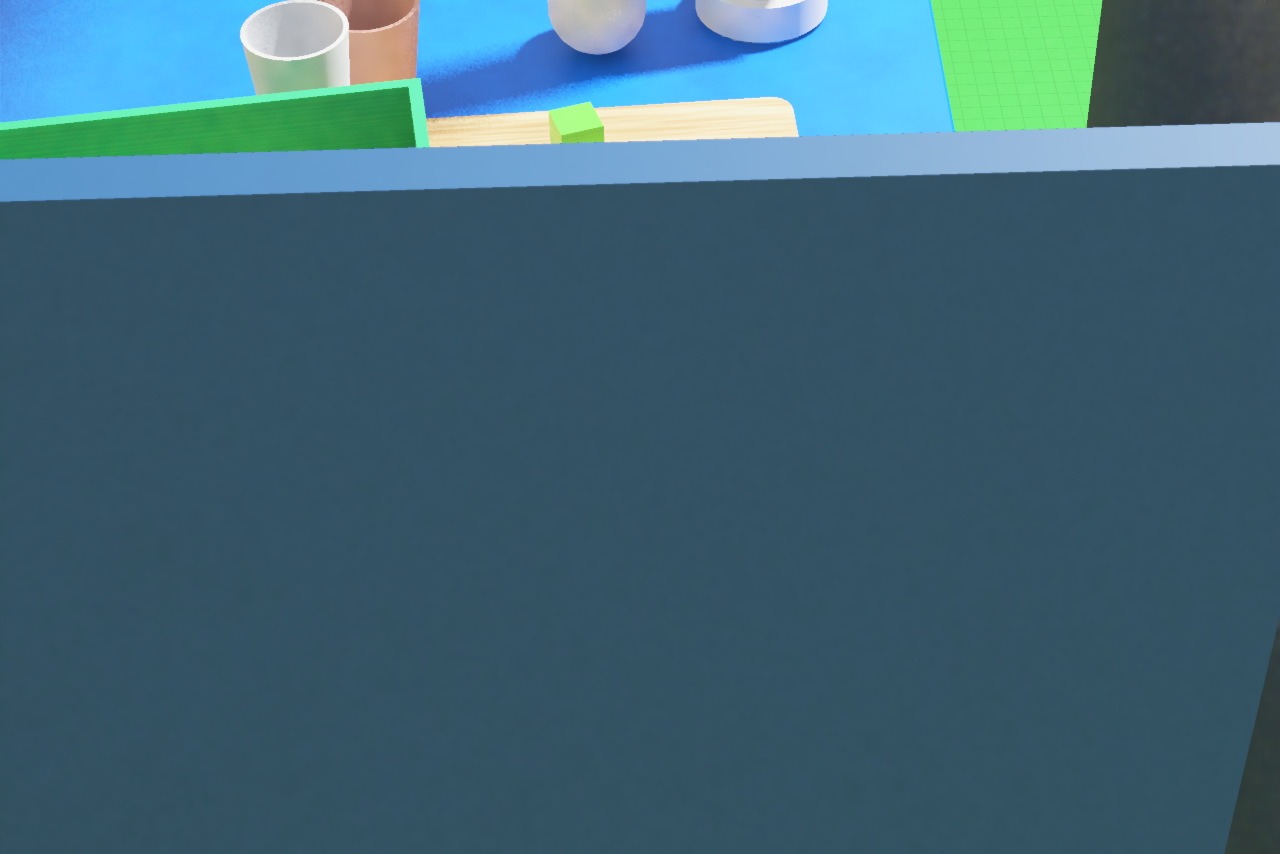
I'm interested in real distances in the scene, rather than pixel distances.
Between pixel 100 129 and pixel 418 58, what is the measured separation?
0.303m

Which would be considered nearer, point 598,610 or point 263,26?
point 598,610

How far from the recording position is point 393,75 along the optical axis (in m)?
1.533

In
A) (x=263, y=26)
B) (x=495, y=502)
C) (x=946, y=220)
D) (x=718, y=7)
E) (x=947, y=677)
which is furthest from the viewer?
(x=718, y=7)

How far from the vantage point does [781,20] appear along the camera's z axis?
5.267 ft

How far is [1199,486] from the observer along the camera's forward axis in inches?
30.00

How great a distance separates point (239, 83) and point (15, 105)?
149mm

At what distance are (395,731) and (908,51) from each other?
89.2 cm

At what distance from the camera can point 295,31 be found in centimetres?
148.1

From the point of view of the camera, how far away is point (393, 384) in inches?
28.63

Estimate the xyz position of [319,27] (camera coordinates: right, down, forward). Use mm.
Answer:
(-199, -248, 1477)

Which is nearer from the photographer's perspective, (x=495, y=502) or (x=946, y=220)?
(x=946, y=220)

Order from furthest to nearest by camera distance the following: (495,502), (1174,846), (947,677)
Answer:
(1174,846) > (947,677) > (495,502)

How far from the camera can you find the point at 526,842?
885mm

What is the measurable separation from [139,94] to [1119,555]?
988mm

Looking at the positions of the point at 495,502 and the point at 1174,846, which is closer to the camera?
the point at 495,502

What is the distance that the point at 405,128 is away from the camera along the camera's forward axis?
1.407 meters

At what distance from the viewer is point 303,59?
56.07 inches

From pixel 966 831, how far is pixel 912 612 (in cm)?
12.4

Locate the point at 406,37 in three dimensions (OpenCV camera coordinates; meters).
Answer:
(-0.149, -0.249, 1.520)

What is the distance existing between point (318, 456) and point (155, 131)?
2.244 ft

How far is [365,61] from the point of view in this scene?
1518 mm

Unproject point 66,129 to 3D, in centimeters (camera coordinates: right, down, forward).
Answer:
(-33.0, -17.1, 137.2)
